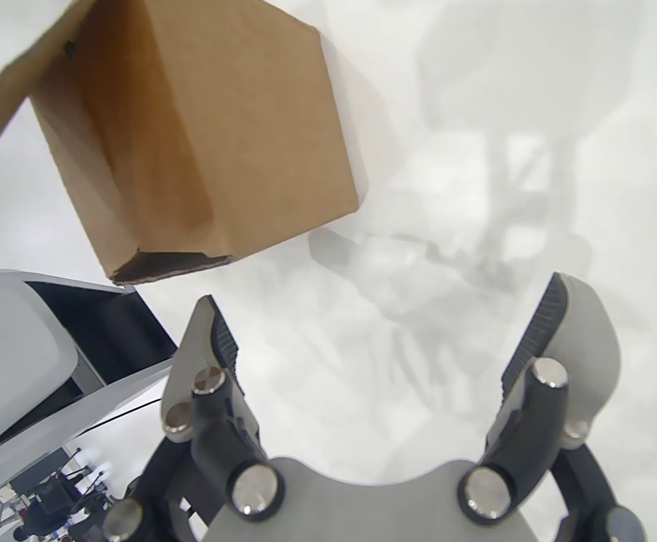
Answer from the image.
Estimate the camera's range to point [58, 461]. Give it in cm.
That's 426.1 centimeters.

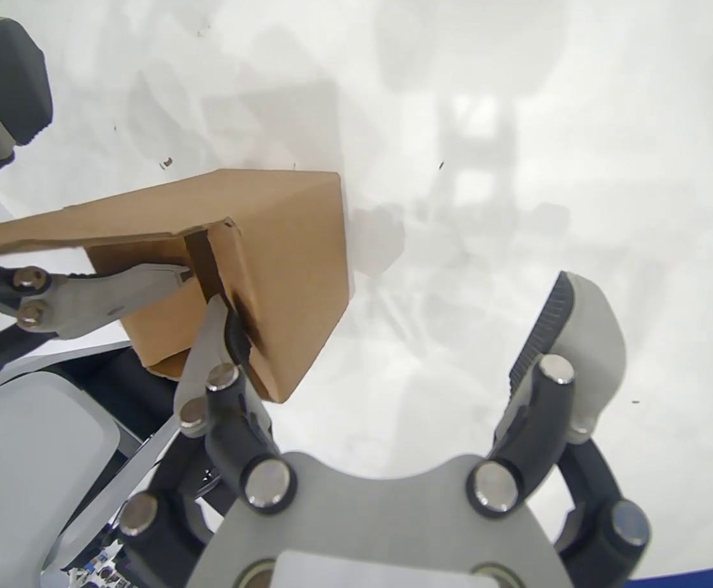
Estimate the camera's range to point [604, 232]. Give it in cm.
That's 12.3 centimeters.

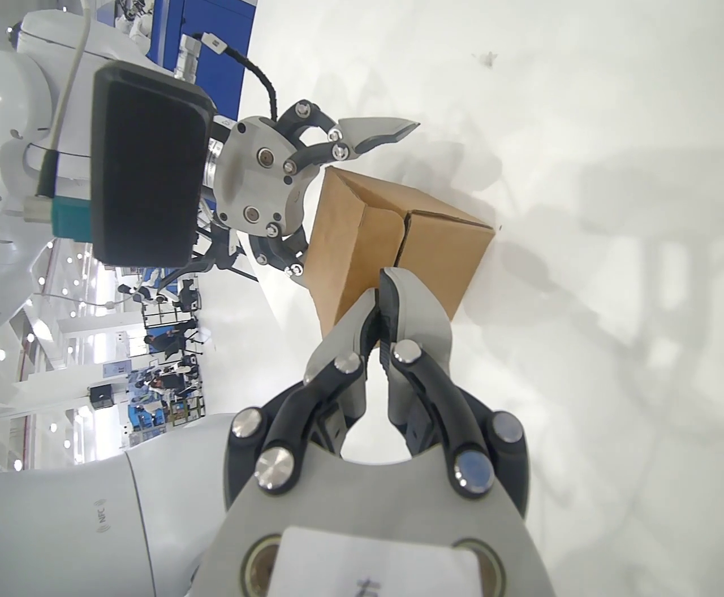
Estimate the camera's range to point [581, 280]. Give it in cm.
That's 14.2 centimeters.

